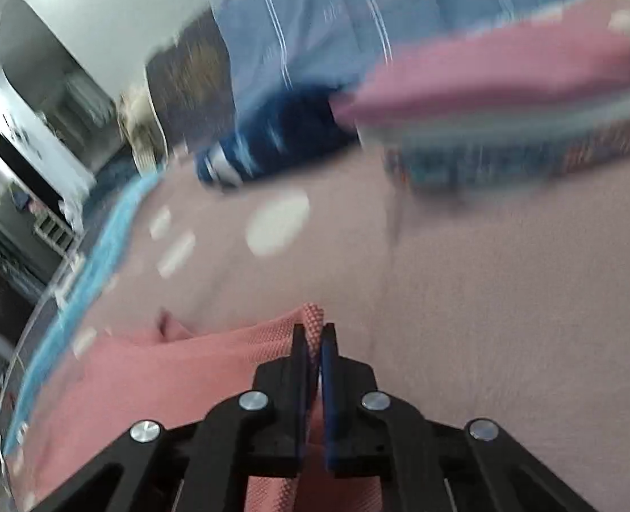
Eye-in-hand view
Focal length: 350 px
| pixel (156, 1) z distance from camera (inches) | 41.5 |
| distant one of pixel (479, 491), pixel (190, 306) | pixel (190, 306) |
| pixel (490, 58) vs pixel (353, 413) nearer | pixel (353, 413) |
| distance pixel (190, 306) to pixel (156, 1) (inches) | 56.4 |
